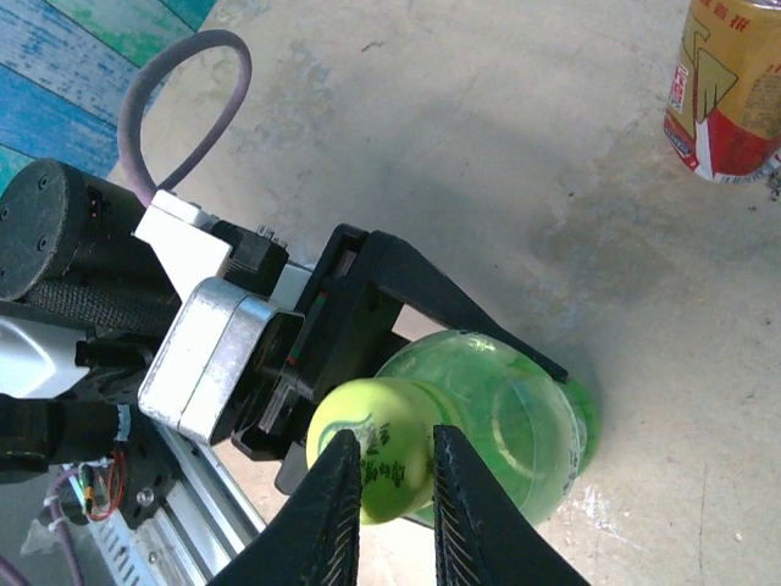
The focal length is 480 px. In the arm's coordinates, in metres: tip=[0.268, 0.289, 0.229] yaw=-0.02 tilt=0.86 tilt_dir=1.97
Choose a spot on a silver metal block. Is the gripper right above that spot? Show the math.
Silver metal block: at (203, 354)
Going straight down, the gripper lands at: (398, 453)
Offset right in the picture ≈ -0.055 m
Offset up in the picture ≈ 0.024 m
Picture right, in the arm's axes = (cos(yaw), sin(yaw)) = (cos(-0.02), sin(-0.02)) = (1.000, -0.020)
Picture up, in the arm's axes = (-sin(yaw), cos(yaw)) = (0.020, 1.000)
Move = offset right · picture right + offset up · picture up = -0.055 · (1.000, -0.020) + 0.024 · (0.020, 1.000) = (-0.055, 0.025) m
Goal = tip + move = (0.268, 0.289) + (-0.055, 0.025) = (0.213, 0.314) m
Distance to move = √((-0.055)² + 0.025²) = 0.060 m
Lined up (within 0.02 m)? 0.060 ≥ 0.02, so no
